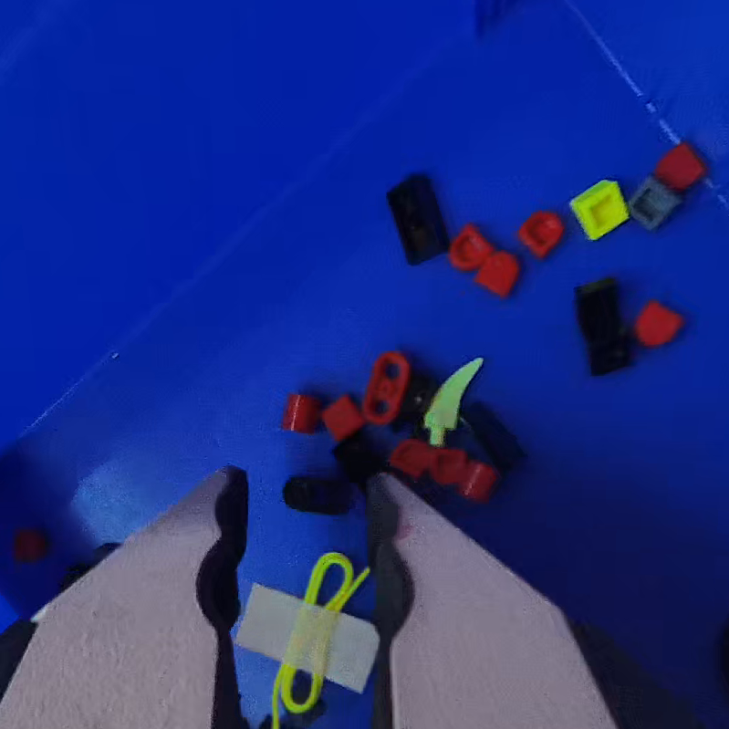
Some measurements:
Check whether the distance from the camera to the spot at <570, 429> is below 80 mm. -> nope
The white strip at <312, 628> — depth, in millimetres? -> approximately 160 mm
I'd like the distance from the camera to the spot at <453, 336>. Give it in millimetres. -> approximately 168 mm
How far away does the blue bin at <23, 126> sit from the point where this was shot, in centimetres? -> approximately 11 cm
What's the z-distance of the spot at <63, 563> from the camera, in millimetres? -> approximately 170 mm
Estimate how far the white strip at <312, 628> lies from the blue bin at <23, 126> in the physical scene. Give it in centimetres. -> approximately 11 cm
